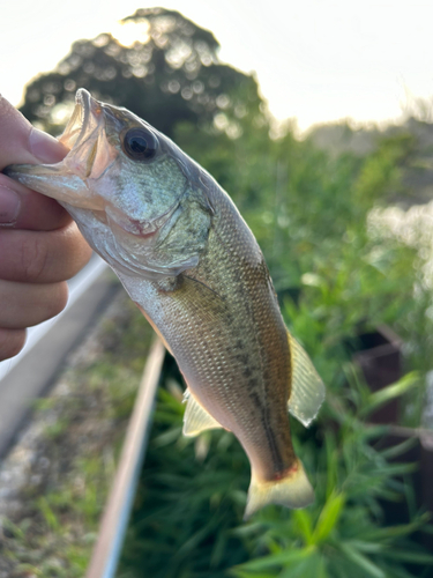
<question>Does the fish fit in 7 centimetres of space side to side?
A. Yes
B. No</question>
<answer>A</answer>
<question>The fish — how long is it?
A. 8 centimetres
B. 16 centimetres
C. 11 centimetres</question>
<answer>B</answer>
